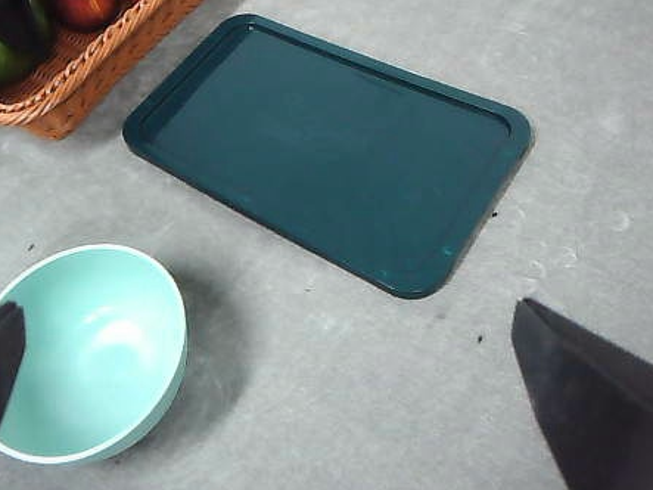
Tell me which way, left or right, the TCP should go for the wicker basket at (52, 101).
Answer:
Left, that's it.
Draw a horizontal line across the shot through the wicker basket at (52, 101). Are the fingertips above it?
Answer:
No.
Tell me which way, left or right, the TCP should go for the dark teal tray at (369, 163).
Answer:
Right, that's it.
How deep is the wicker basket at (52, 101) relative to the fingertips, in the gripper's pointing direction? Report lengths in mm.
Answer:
Approximately 342 millimetres.
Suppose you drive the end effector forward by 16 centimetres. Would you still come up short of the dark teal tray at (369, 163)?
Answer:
yes
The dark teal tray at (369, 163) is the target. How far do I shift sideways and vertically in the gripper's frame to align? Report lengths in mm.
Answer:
Go 70 millimetres right and 95 millimetres down.
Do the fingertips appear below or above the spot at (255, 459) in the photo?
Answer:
The fingertips appear above the spot at (255, 459) in the photo.
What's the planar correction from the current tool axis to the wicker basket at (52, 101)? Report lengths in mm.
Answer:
Move the gripper 150 millimetres left and 56 millimetres down.
